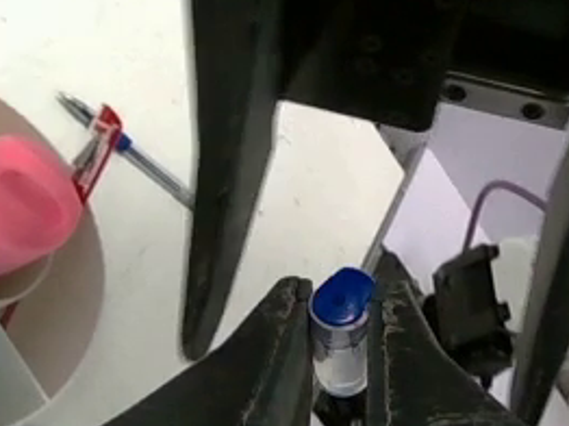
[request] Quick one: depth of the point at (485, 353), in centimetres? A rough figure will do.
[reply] The depth is 59 centimetres.
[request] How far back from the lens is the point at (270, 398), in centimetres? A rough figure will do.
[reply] Maybe 9 centimetres.
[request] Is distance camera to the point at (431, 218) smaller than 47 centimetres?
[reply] Nope
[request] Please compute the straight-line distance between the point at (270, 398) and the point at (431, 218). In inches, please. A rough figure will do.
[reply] Roughly 31 inches in a straight line.
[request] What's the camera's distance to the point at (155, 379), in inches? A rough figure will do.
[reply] 20 inches.
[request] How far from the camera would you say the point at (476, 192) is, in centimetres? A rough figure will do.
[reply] It's roughly 93 centimetres from the lens.
